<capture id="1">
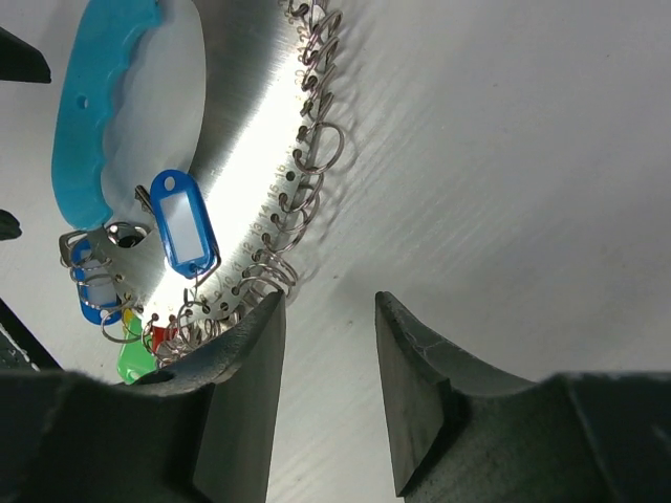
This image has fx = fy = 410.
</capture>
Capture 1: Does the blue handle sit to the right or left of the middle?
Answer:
left
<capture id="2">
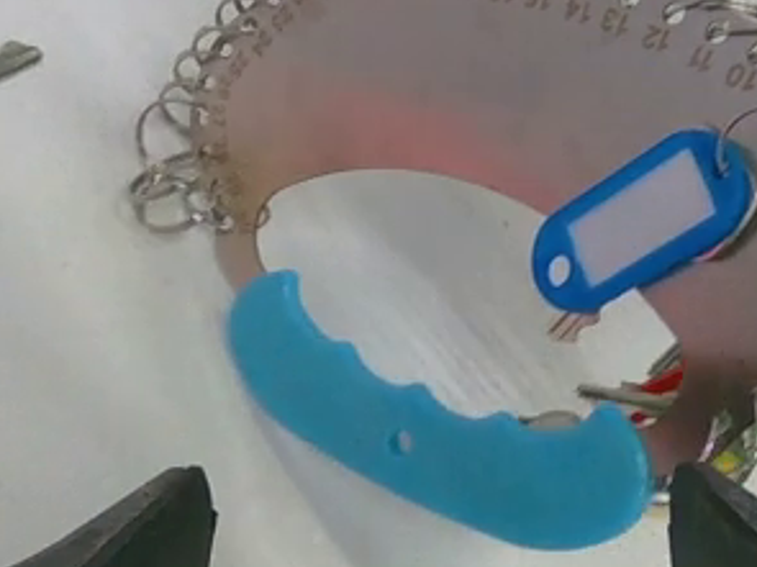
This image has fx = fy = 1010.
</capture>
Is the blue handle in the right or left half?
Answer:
right
